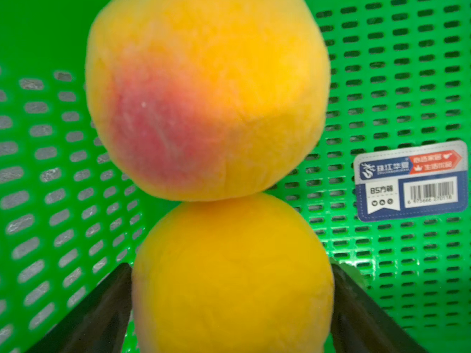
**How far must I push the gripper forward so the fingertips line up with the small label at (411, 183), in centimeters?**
3.8 cm

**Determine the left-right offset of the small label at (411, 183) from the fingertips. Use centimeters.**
Right by 9.6 cm

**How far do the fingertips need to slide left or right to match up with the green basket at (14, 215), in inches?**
Left by 2.4 in

